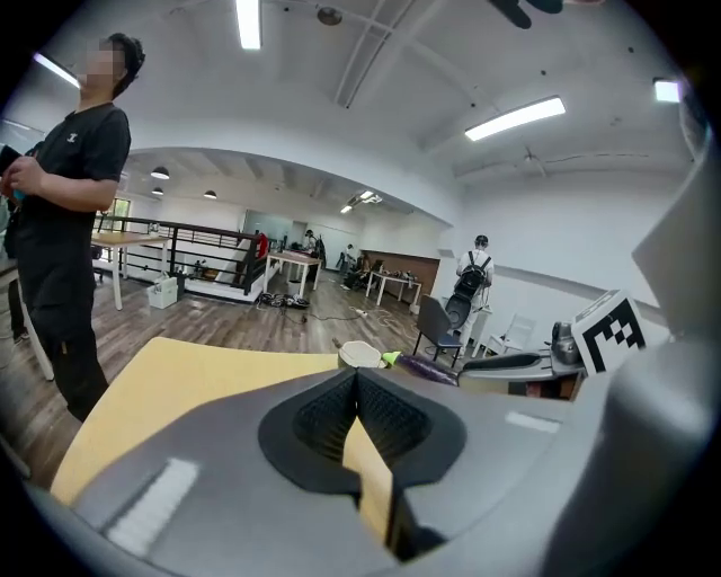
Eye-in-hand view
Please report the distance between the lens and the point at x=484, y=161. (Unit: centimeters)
244.1 centimeters

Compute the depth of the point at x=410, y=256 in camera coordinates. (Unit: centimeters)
524.5 centimeters

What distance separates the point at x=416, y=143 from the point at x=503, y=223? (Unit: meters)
2.296 meters

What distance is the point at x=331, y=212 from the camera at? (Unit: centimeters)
547.8 centimeters

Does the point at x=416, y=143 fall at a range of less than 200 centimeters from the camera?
no

